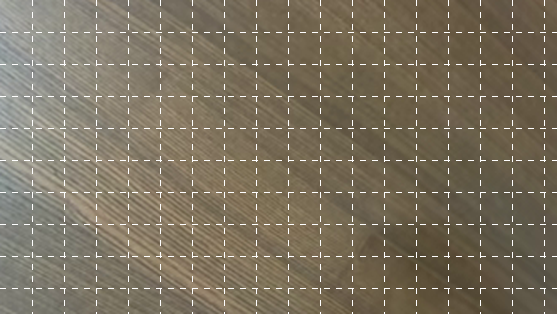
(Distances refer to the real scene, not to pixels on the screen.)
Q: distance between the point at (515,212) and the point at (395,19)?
roughly 16.8 centimeters
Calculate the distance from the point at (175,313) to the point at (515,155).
roughly 27.8 centimeters
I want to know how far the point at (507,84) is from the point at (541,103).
roughly 3.5 centimeters
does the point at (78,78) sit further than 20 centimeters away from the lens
yep
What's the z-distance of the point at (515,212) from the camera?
roughly 40.7 centimeters
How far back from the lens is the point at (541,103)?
roughly 43.3 centimeters
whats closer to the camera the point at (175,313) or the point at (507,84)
the point at (175,313)
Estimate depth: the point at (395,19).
roughly 39.5 centimeters
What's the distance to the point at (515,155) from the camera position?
roughly 41.5 centimeters
